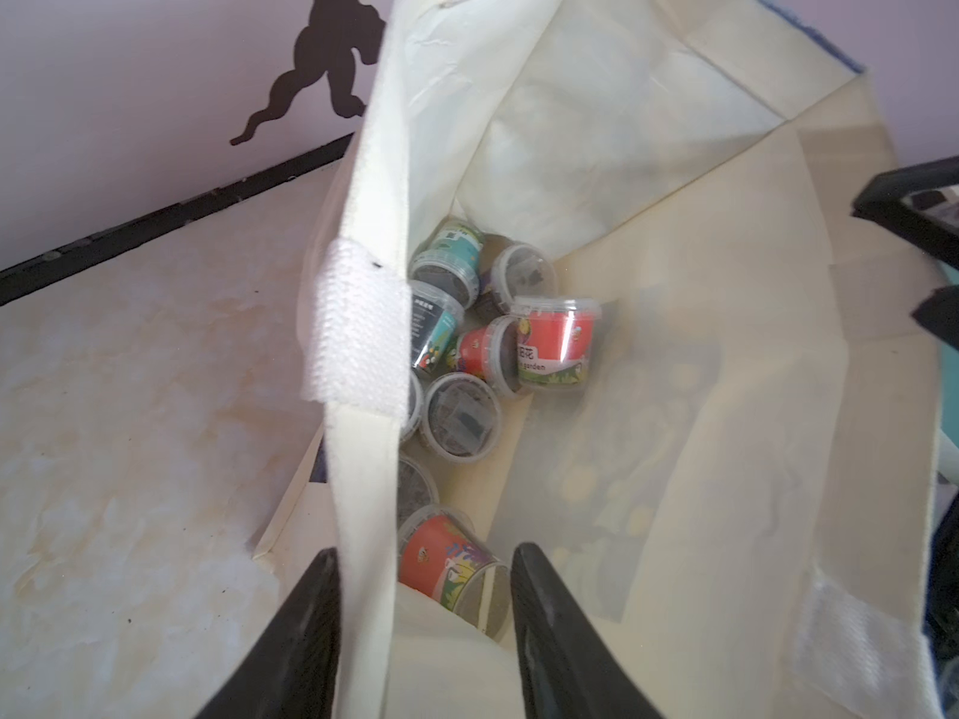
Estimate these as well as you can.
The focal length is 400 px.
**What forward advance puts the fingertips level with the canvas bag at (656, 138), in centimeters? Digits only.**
21.8

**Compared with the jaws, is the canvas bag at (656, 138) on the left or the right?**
right

